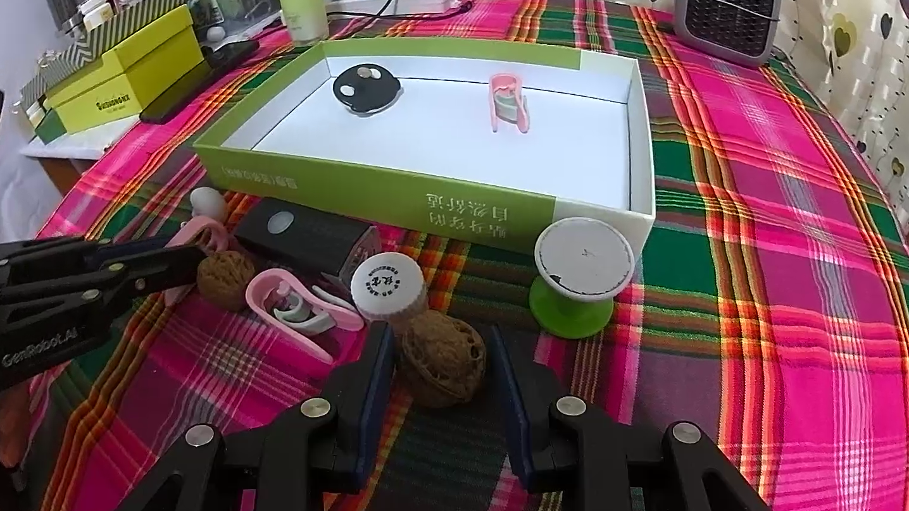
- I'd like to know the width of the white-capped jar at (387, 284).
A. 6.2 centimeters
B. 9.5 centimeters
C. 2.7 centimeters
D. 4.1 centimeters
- C. 2.7 centimeters
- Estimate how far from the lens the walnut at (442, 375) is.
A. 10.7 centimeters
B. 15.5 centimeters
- A. 10.7 centimeters
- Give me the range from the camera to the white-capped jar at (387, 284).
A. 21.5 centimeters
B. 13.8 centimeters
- B. 13.8 centimeters
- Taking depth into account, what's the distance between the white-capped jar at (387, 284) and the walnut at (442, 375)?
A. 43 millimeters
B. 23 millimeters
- A. 43 millimeters
